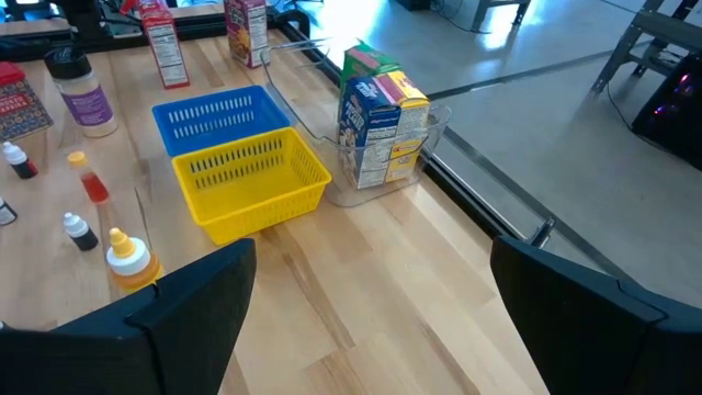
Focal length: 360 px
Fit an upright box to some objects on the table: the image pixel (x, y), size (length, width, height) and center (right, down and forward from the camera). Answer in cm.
1. small black dropper bottle: [77, 228]; [1.9, 1.5, 4.4]; [-27.7, 3.9, 36.3] cm

